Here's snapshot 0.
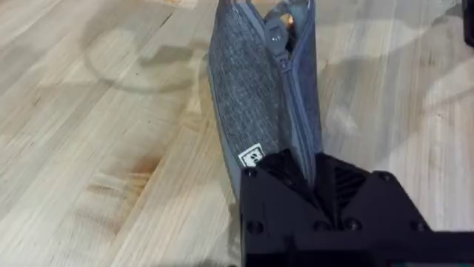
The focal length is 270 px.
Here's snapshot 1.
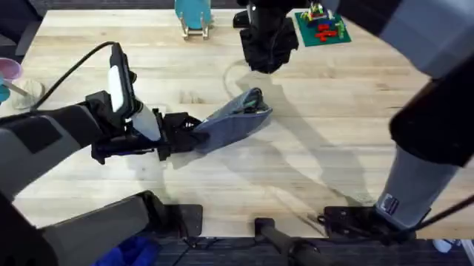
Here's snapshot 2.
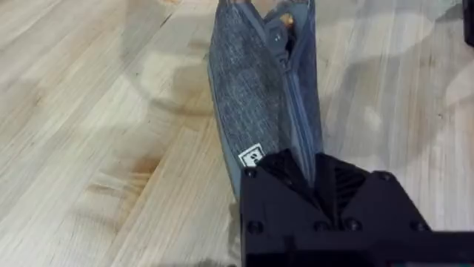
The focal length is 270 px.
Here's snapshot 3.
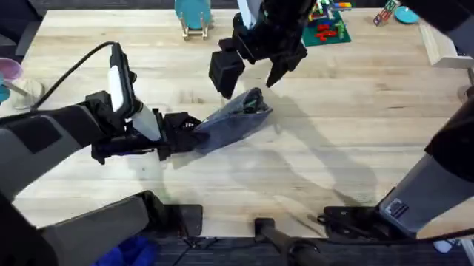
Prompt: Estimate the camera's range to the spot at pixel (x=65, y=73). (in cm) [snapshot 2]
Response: 29.5

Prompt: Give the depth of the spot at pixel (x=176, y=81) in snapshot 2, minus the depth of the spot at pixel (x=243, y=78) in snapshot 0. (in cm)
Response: 7.8

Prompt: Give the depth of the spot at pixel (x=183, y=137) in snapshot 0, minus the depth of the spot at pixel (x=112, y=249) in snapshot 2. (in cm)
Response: 5.2

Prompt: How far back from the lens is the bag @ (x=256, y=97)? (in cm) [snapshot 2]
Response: 22.1

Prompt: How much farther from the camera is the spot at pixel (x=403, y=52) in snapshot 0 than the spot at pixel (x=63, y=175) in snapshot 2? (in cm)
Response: 11.0

